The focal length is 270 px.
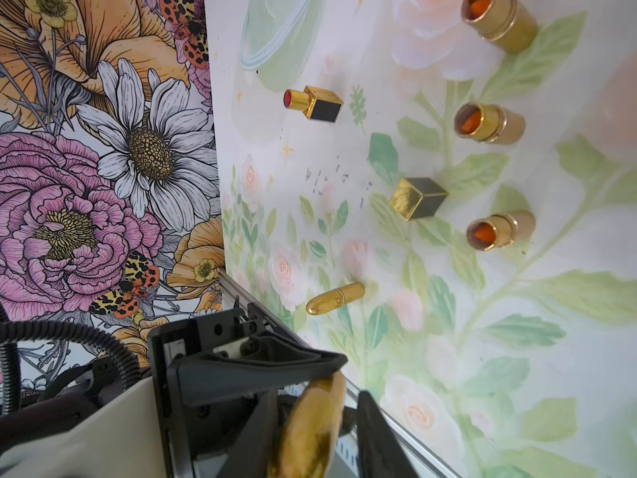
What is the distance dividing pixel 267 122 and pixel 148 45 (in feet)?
1.201

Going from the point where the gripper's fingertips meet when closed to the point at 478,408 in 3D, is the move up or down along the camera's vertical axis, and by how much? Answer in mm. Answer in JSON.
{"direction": "down", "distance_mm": 77}

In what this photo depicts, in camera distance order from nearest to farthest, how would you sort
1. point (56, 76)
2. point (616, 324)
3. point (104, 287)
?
point (616, 324)
point (56, 76)
point (104, 287)

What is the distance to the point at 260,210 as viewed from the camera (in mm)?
486

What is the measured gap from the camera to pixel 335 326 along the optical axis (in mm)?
356

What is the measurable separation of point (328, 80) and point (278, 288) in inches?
12.23

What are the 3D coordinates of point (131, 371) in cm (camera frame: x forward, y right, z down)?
(17.4, -12.5, 8.3)

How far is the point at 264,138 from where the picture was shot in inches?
17.38

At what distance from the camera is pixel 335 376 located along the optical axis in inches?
4.99

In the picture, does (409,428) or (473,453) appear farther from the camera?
(409,428)

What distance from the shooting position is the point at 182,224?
658 mm

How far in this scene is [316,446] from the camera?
0.083m

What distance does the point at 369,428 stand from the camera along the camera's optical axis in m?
0.073

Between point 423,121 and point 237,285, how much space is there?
532 millimetres

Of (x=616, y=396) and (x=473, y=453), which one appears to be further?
(x=473, y=453)

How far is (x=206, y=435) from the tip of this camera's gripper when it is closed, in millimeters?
86

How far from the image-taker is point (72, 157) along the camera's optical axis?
52.3 cm

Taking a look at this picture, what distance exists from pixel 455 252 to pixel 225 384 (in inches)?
7.46

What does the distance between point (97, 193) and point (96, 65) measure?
0.228 metres

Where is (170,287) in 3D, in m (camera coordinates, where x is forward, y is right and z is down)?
(0.669, -0.374, 0.117)

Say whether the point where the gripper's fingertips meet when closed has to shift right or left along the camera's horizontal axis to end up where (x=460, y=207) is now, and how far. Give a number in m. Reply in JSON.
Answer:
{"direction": "right", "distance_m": 0.112}

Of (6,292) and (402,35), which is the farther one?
(6,292)

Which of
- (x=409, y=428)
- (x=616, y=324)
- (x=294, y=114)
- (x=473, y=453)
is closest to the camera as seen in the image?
(x=616, y=324)

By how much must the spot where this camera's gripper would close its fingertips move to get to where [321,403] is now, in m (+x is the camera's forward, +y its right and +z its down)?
(0.007, 0.001, 0.004)

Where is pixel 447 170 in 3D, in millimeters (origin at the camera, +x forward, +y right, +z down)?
(217, 103, -50)

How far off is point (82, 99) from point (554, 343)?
2.511 feet

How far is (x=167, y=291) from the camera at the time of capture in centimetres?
66.5
